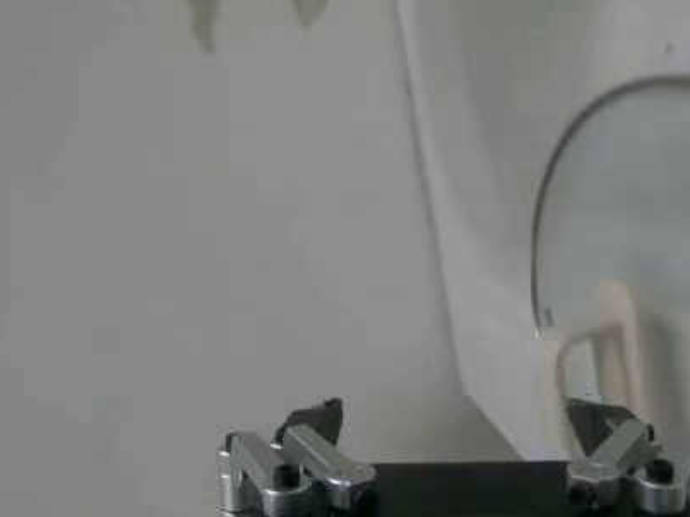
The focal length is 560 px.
[INFO] depth reading for pixel (43, 141): 58.4 cm.
[INFO] depth order pixel (444, 413) vs pixel (469, 26) - farther: Pixel (444, 413).
[INFO] pixel (243, 204) depth from viewpoint: 62.0 cm.
[INFO] spatial distance pixel (243, 204) to pixel (469, 26): 30.3 cm.
[INFO] pixel (127, 170) to pixel (43, 141) straight line: 7.6 cm.
